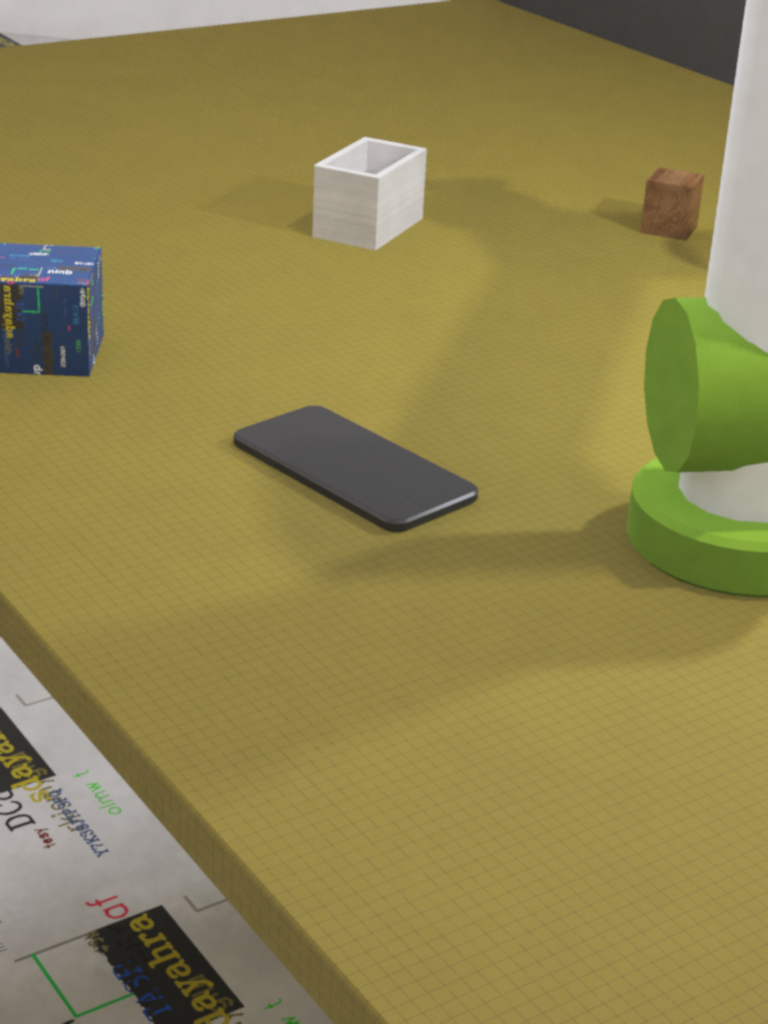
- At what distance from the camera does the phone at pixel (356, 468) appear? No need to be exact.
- 1.1 m
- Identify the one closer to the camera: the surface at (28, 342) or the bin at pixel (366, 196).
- the surface at (28, 342)
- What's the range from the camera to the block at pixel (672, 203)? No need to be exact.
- 1.5 m
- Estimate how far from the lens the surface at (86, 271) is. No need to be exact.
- 1.2 m
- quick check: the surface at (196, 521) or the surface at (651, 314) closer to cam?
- the surface at (196, 521)
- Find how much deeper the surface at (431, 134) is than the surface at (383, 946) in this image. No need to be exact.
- 1.0 m
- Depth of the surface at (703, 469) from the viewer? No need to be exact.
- 1.0 m
